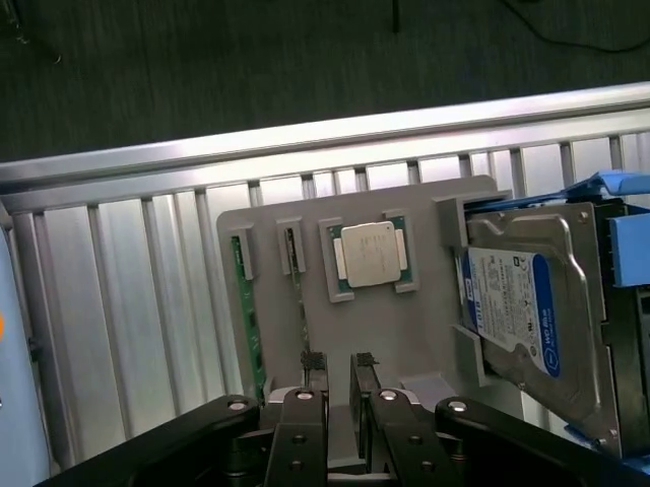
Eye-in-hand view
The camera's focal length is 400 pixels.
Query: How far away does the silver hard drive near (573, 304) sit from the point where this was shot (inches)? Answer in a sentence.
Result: Relative to the camera, the silver hard drive near (573, 304) sits at a depth of 6 inches.
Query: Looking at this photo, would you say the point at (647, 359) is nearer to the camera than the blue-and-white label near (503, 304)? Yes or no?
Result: yes
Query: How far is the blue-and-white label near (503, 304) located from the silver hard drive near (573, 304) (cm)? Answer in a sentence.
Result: A straight line from the blue-and-white label near (503, 304) to the silver hard drive near (573, 304) would be 6 centimeters long.
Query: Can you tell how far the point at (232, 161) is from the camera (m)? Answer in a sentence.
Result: From where the picture was taken, the point at (232, 161) is about 0.30 meters away.
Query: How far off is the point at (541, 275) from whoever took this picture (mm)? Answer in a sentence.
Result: The point at (541, 275) appears at a camera distance of 184 millimeters.
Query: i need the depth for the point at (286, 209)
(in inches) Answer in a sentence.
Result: In camera coordinates, the point at (286, 209) has a depth of 11 inches.
